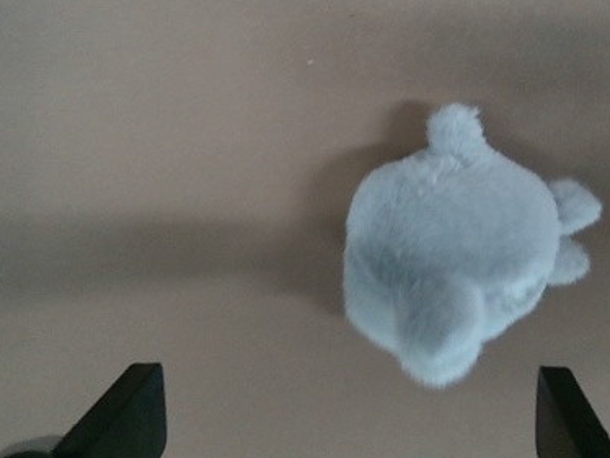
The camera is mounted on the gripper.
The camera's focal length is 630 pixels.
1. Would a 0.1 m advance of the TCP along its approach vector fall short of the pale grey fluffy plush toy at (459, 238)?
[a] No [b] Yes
[a] No
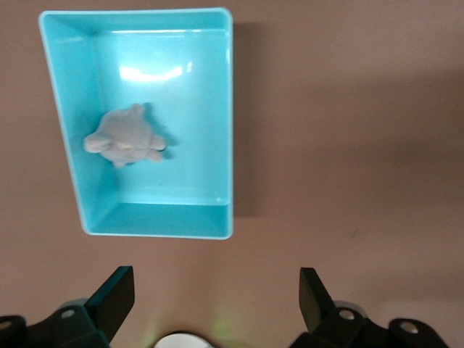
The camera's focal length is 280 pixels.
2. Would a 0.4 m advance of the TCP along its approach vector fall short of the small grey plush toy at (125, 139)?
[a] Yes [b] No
[b] No
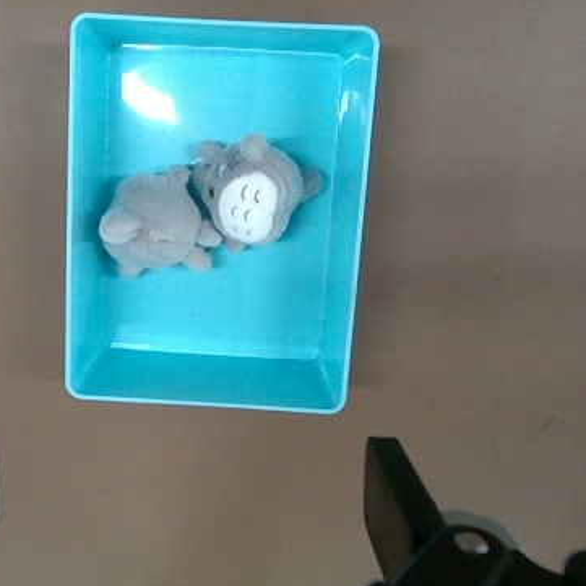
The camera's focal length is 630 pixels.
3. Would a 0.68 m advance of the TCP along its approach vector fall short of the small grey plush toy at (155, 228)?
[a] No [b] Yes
[a] No
